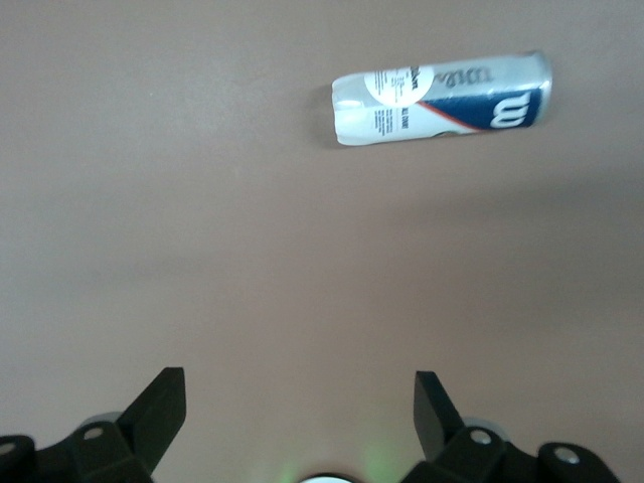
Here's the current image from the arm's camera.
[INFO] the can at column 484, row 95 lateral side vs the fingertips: Right
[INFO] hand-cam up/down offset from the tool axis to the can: 191 millimeters up
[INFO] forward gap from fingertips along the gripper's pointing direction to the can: 236 millimeters
